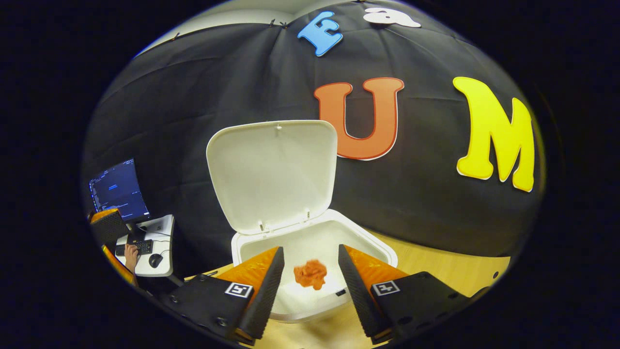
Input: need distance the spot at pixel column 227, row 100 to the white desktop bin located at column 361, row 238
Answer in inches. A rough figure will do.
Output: 34 inches.
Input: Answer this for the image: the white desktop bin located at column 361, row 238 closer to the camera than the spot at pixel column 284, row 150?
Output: No.
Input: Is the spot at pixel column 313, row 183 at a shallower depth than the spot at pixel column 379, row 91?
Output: Yes.
